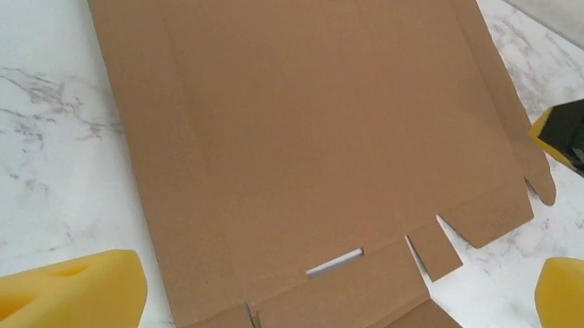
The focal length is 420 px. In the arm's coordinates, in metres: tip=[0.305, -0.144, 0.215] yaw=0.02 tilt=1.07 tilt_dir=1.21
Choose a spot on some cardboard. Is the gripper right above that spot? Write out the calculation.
Cardboard: at (312, 110)
Spot straight below the gripper: (156, 310)
Offset right in the image ≈ 0.098 m
Offset up in the image ≈ 0.170 m
Image right, in the arm's axes = (cos(yaw), sin(yaw)) = (cos(0.02), sin(0.02)) = (1.000, 0.020)
Image up, in the arm's axes = (-sin(yaw), cos(yaw)) = (-0.020, 1.000)
Move = offset right × image right + offset up × image up = 0.098 × (1.000, 0.020) + 0.170 × (-0.020, 1.000) = (0.095, 0.172) m
Target = tip + move = (0.305, -0.144) + (0.095, 0.172) = (0.400, 0.028) m
Distance to move = √(0.095² + 0.172²) = 0.196 m
Lined up (within 0.02 m)? 0.196 ≥ 0.02, so no
